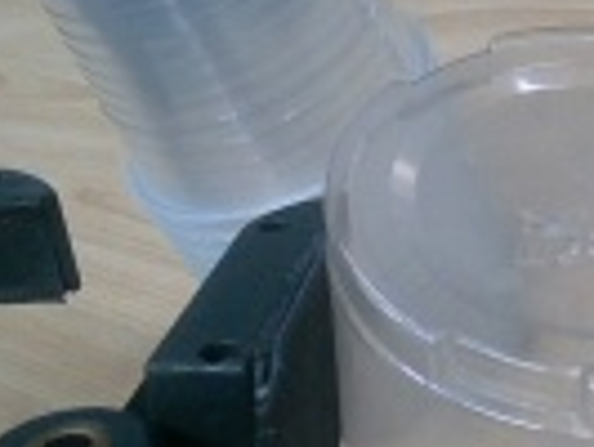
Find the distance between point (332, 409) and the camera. 9 centimeters
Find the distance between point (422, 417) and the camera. 8 centimeters
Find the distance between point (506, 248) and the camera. 8 centimeters
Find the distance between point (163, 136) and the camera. 19 centimeters
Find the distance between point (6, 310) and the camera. 36 centimeters
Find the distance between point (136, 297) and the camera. 34 centimeters
